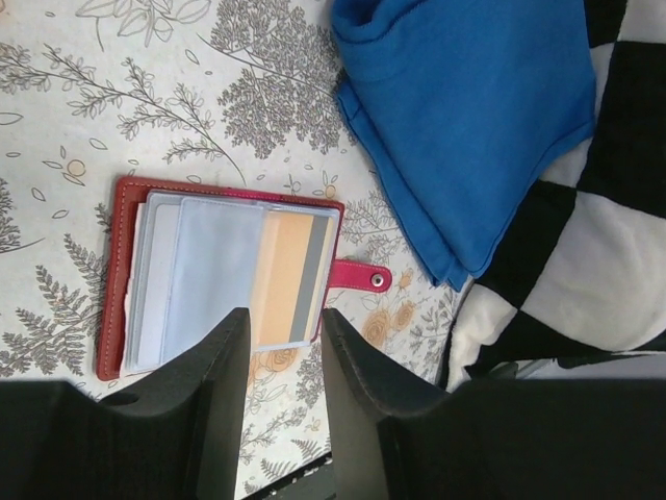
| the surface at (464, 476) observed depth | 0.039m |
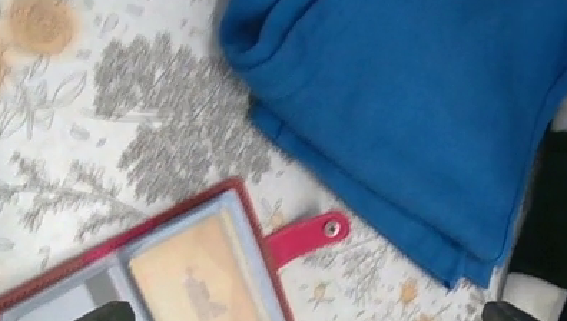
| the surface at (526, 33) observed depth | 0.499m |
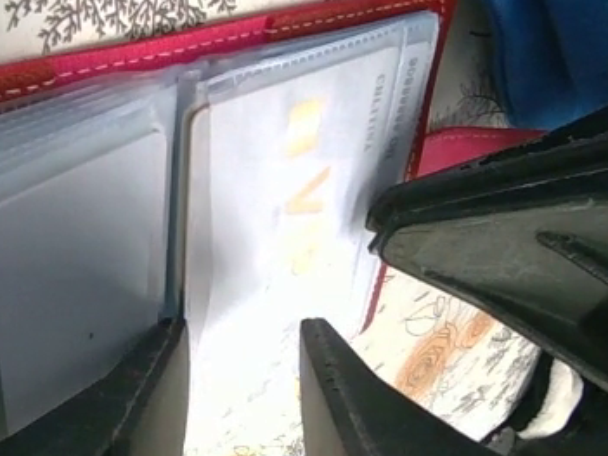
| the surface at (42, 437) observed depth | 0.082m |
